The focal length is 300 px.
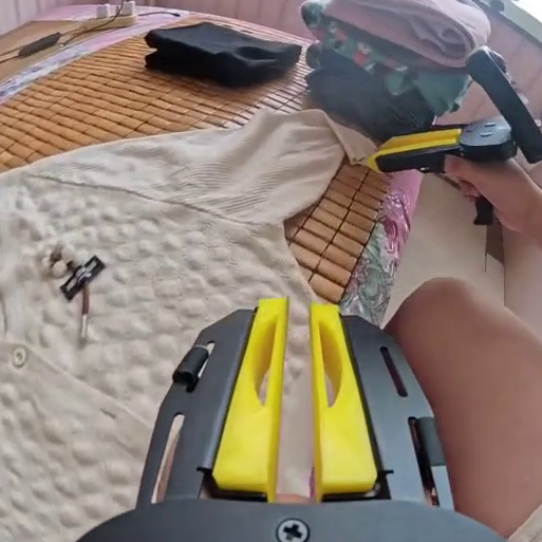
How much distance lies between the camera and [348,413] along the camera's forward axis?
0.232 ft

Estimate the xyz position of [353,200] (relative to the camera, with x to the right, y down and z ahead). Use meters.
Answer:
(0.115, -0.102, 0.406)

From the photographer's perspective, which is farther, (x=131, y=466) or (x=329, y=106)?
(x=329, y=106)

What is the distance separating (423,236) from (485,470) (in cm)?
119.3

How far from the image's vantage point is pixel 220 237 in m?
0.319

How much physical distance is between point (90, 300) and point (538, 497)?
0.457 meters

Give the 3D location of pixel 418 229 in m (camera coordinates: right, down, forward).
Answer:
(0.667, -0.199, 1.248)

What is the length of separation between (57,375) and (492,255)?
1.678m

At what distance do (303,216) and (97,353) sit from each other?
0.276 metres

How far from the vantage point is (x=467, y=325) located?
284 mm

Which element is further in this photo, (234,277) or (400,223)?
(400,223)

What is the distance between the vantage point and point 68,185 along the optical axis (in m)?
0.338

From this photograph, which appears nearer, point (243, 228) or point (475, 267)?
point (243, 228)

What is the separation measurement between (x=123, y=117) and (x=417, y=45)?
48.6 cm

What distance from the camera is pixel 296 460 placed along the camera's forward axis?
0.732 ft

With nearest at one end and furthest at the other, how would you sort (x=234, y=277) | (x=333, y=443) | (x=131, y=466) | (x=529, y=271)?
(x=333, y=443), (x=131, y=466), (x=234, y=277), (x=529, y=271)

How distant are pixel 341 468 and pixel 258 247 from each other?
270mm

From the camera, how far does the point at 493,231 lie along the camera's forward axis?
136.0 centimetres

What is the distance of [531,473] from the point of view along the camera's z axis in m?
0.157

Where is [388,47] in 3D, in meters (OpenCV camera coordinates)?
(0.176, -0.368, 0.384)

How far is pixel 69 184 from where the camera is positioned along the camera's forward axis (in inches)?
13.35

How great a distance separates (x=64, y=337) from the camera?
0.242m

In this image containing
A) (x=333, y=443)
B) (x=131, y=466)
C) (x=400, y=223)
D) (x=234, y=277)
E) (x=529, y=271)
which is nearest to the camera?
(x=333, y=443)
